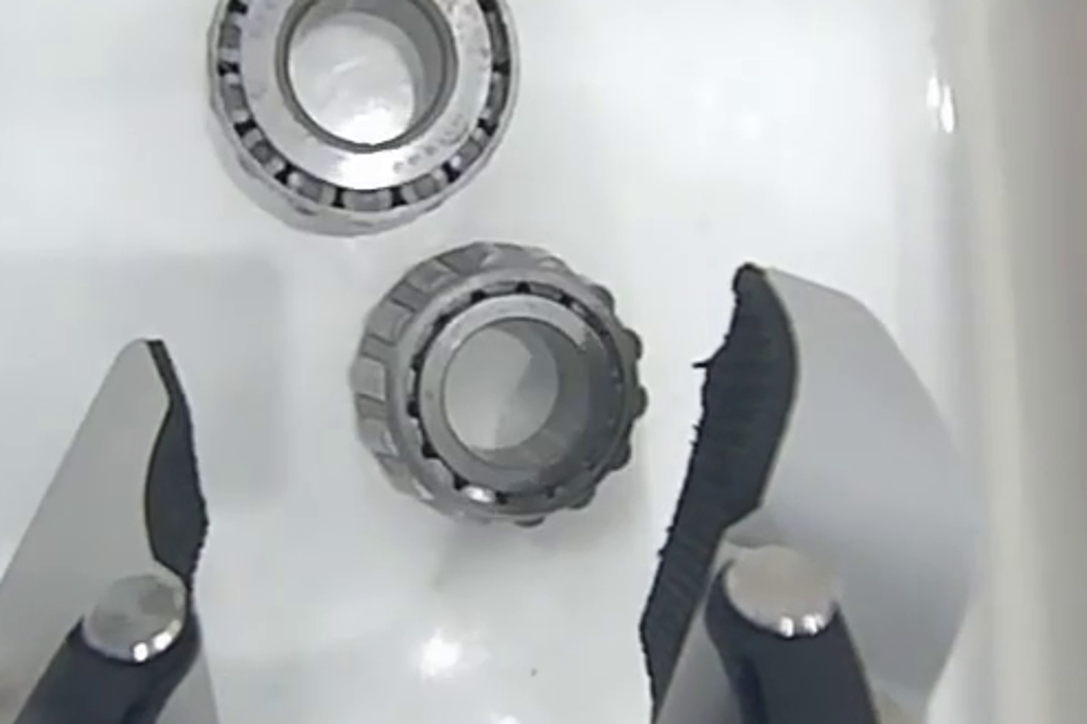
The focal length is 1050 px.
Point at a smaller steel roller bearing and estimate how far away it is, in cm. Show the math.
Pixel: (496, 384)
Endpoints: (359, 344), (637, 420)
Size in pixels = sqrt((637 - 359)^2 + (420 - 344)^2) = 288 px
True size: about 3.8 cm
Distance = focal length * true size / size in pixels = 1050 * 3.8 / 288 = 13.9 cm
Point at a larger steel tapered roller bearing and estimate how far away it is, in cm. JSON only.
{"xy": [359, 62], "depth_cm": 13.7}
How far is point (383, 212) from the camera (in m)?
0.133
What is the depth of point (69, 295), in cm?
14.0
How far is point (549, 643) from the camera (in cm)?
15.3
